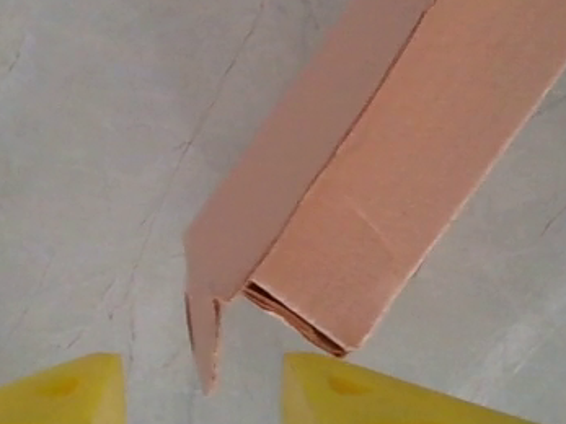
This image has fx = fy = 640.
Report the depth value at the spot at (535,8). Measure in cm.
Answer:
It's roughly 14.1 centimetres from the lens.
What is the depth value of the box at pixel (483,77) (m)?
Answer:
The box at pixel (483,77) sits about 0.143 metres away.
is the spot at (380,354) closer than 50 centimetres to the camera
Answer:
yes
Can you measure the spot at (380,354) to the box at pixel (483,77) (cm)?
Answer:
That's roughly 14.0 centimetres.
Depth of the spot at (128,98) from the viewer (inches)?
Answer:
Roughly 9.8 inches from the viewpoint.
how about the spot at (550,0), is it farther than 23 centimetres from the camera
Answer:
no
